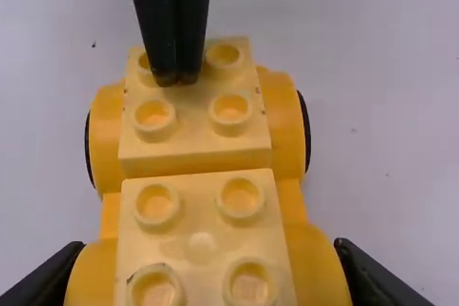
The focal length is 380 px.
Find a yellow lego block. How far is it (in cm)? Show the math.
Position in the image: (205, 281)
Edge pixels: (116, 258), (288, 258)
Span in the image = 288 - 116 = 172 px
Real span: about 3.1 cm
Distance = focal length * real span / span in the image = 380 * 3.1 / 172 = 6.8 cm
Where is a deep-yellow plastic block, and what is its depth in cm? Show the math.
Position in the image: (207, 125)
Edge pixels: (123, 113), (262, 101)
Span in the image = sqrt((262 - 123)^2 + (113 - 101)^2) = 140 px
Real span: about 3.0 cm
Distance = focal length * real span / span in the image = 380 * 3.0 / 140 = 8.1 cm
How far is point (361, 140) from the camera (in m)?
0.124
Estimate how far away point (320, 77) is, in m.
0.141
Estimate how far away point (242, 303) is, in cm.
6.0
